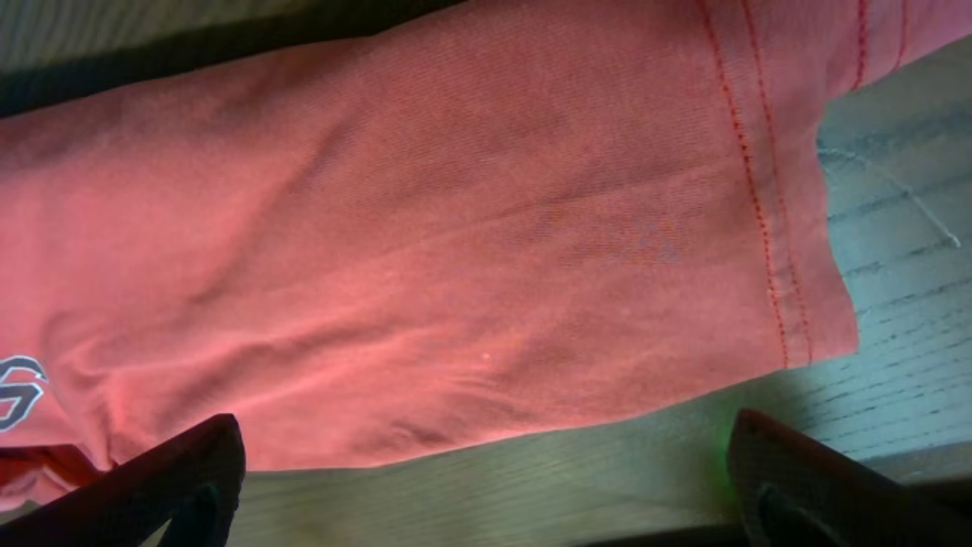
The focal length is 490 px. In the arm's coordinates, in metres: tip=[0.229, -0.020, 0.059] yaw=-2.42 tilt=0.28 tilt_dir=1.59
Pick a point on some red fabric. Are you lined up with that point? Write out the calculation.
Red fabric: at (441, 236)
Going straight down, the gripper lands at: (520, 267)
Error right in the picture ≈ -0.023 m
Error up in the picture ≈ 0.008 m
Picture right, in the arm's axes = (cos(yaw), sin(yaw)) = (cos(-2.42), sin(-2.42)) = (-0.751, -0.661)
Picture up, in the arm's axes = (-sin(yaw), cos(yaw)) = (0.661, -0.751)
Move = error right × picture right + error up × picture up = -0.023 × (-0.751, -0.661) + 0.008 × (0.661, -0.751) = (0.023, 0.009) m
New position = tip + move = (0.229, -0.020) + (0.023, 0.009) = (0.252, -0.011) m
Distance to move = √(0.023² + 0.009²) = 0.025 m
Lined up (within 0.02 m)? 0.025 ≥ 0.02, so no
